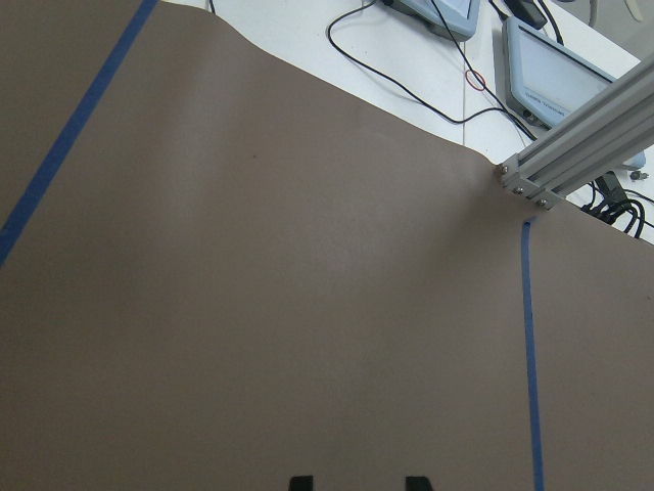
what is distance of the point at (165, 366) to the camera
(in centimetres) Answer in JSON.
=> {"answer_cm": 28.1}
what is distance of the point at (438, 454) to the camera
(in centimetres) Answer in JSON.
=> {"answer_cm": 33.3}
what is distance of the point at (504, 370) to the camera
(in centimetres) Answer in JSON.
=> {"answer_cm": 39.3}
what is distance of the point at (90, 473) to the camera
(in centimetres) Answer in JSON.
=> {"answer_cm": 24.3}
what is distance of the point at (100, 103) to the camera
(in centimetres) Answer in JSON.
=> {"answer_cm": 33.4}
